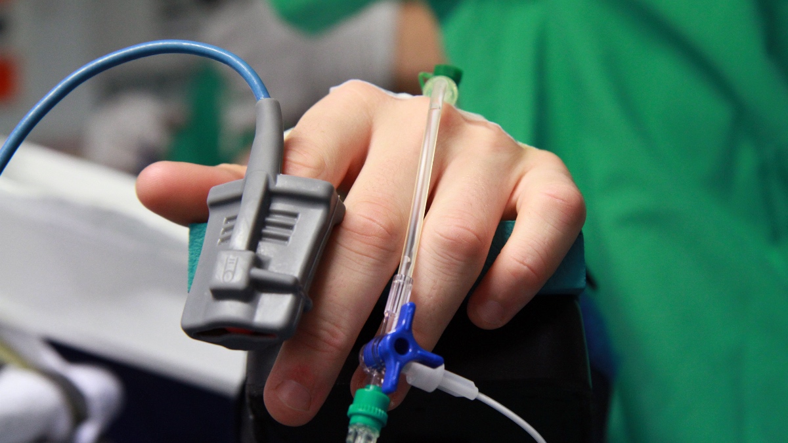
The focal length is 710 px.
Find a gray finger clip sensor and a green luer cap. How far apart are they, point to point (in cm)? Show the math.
Gray finger clip sensor: pixel (259, 247), depth ≈ 18.0 cm
Green luer cap: pixel (370, 407), depth ≈ 17.0 cm
Gap in the image plane ≈ 4.8 cm
Depth gap = 18.0 − 17.0 = 1.0 cm
Distance = √(gap in the image plane² + depth gap²) = √(4.8² + 1.0²) = 4.9 cm
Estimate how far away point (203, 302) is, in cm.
17.4
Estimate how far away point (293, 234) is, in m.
0.18
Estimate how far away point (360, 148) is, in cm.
23.7
